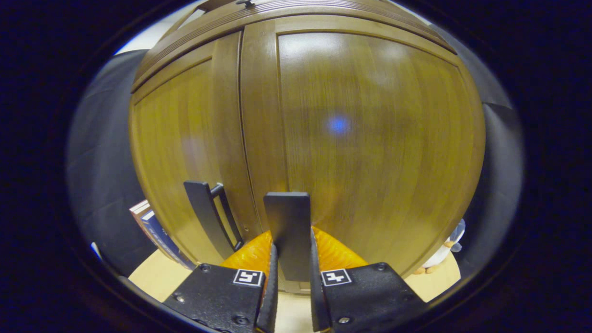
**Find the distance between point (x=163, y=185) and the camera.
[A] 63.4 cm [B] 9.8 cm [C] 18.3 cm [D] 34.0 cm**
[C] 18.3 cm

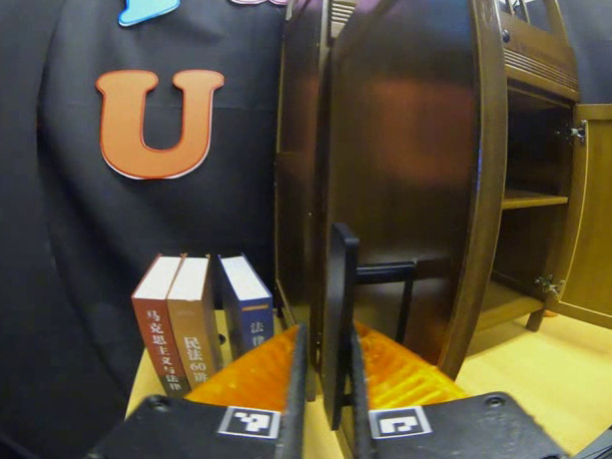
**Find the distance between point (x=504, y=334) and the camera.
[A] 60.2 cm [B] 41.3 cm**
[A] 60.2 cm

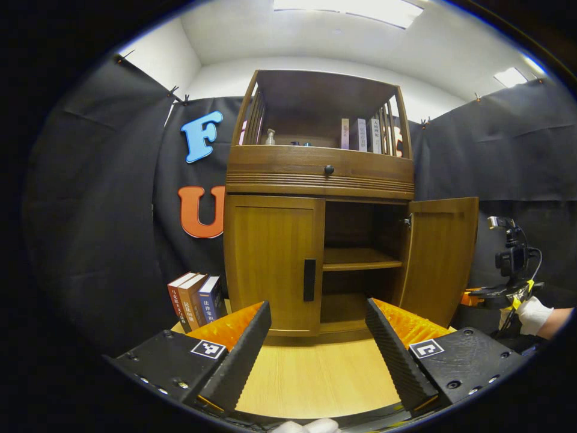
**Find the distance between point (x=297, y=147) and the camera.
[A] 284.6 cm [B] 89.4 cm [C] 50.1 cm [D] 159.5 cm**
[C] 50.1 cm

